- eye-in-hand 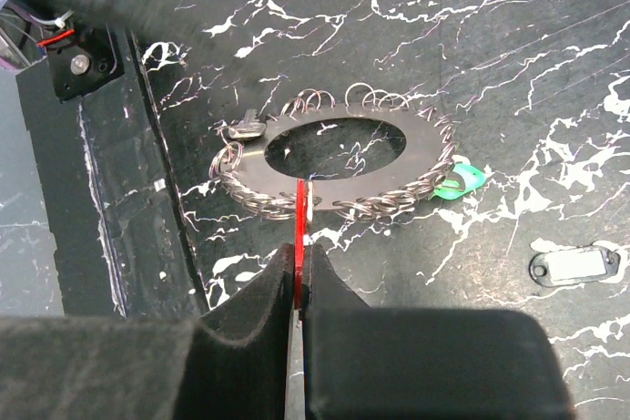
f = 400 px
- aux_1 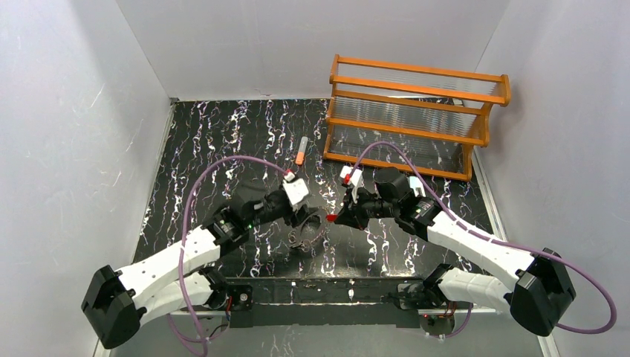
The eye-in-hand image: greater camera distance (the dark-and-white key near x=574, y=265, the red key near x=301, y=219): the dark-and-white key
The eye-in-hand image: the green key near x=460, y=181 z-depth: 26.7 cm
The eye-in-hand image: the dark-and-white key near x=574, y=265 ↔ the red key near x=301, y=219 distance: 19.6 cm
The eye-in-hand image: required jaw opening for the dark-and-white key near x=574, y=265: 2.2 cm
